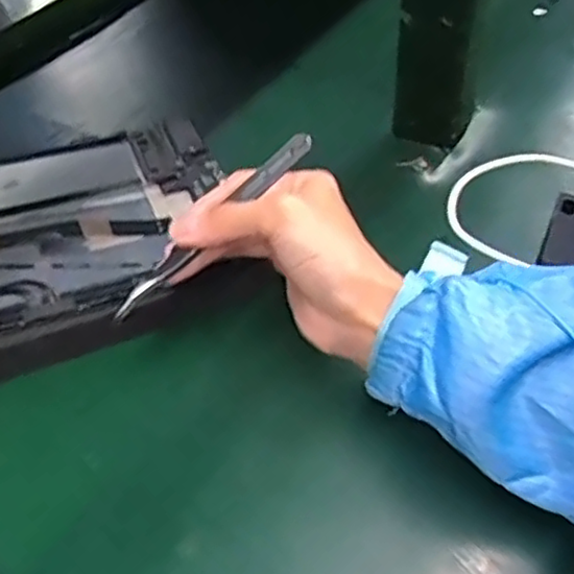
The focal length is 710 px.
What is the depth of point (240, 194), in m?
0.333
